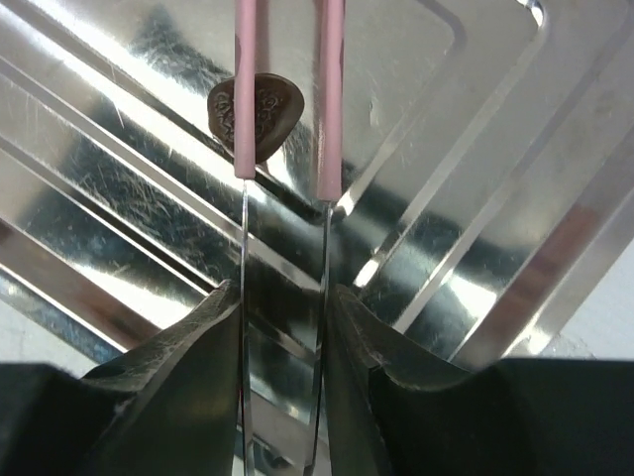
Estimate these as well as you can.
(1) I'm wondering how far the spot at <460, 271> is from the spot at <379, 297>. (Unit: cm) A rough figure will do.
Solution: 3 cm
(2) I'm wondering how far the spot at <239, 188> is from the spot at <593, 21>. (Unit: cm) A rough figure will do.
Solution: 14 cm
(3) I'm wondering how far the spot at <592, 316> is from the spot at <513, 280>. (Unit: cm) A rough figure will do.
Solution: 4 cm
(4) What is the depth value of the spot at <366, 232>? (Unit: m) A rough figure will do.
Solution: 0.16 m
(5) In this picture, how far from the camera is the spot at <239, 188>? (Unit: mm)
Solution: 156 mm
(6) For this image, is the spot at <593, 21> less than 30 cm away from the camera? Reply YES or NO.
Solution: YES
